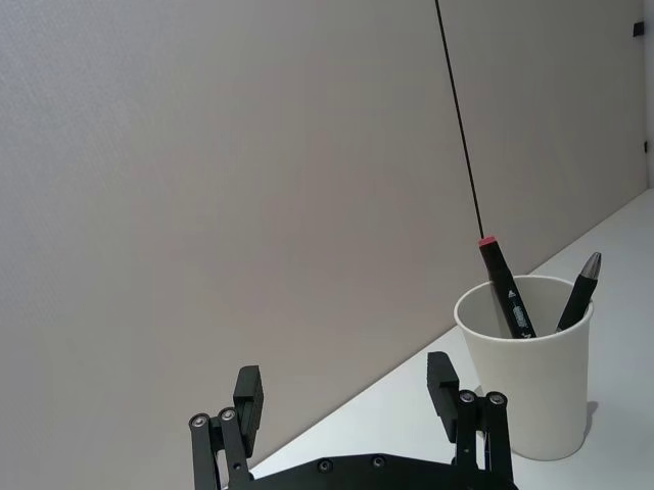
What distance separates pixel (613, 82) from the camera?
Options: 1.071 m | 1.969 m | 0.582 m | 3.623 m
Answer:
0.582 m
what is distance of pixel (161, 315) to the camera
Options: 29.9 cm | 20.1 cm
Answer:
29.9 cm
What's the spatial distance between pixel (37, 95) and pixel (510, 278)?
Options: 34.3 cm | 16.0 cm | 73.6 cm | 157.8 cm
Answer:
34.3 cm
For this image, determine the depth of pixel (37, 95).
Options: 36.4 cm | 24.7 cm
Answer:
24.7 cm
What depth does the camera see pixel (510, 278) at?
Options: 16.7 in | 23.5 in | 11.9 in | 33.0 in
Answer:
11.9 in
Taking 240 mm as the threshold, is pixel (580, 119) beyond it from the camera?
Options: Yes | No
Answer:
Yes
